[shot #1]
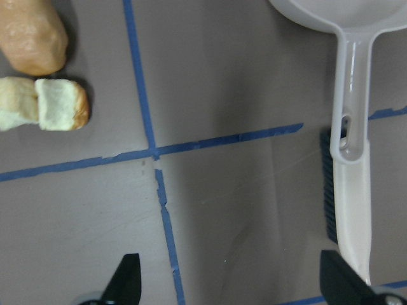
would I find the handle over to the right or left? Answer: right
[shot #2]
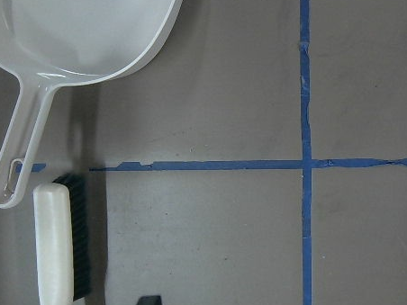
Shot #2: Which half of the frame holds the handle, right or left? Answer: left
